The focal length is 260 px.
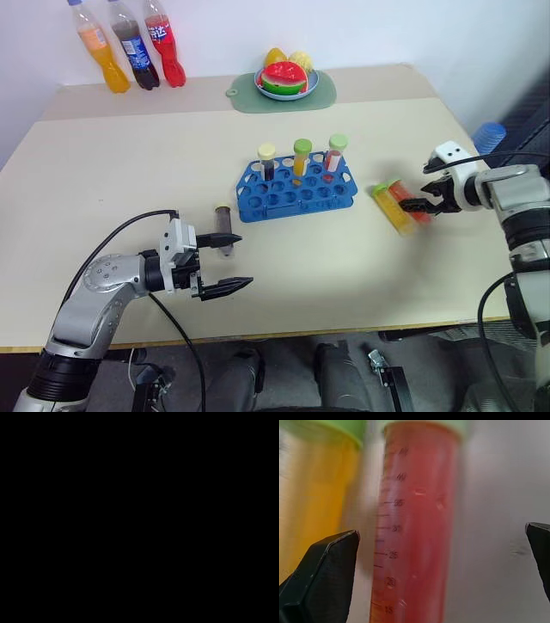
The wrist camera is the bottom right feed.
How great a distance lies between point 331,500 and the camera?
10.8 centimetres

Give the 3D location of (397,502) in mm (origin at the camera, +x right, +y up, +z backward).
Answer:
(-6, 7, -96)

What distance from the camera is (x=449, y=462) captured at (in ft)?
0.328

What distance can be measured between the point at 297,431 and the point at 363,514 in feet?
0.142

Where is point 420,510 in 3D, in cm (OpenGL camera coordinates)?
(0.2, 0.4, -9.5)

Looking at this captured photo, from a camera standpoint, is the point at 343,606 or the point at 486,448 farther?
the point at 486,448

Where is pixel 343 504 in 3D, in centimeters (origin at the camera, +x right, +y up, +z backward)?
(-3.1, 0.7, -11.4)

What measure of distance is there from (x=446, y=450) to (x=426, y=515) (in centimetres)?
2.6

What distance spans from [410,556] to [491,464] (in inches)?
2.25

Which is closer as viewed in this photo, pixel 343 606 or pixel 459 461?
pixel 343 606

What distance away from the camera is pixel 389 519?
9.8cm

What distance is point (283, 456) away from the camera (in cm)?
11.9

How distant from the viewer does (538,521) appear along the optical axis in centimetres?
11.0

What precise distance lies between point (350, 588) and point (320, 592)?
2.3 cm

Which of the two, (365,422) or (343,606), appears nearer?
(343,606)

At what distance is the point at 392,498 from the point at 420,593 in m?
0.037

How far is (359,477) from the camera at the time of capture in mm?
120

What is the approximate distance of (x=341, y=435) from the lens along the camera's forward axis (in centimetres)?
10.7

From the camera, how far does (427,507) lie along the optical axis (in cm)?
9.6

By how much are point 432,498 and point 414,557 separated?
23 millimetres

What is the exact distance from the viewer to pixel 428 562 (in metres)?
0.095
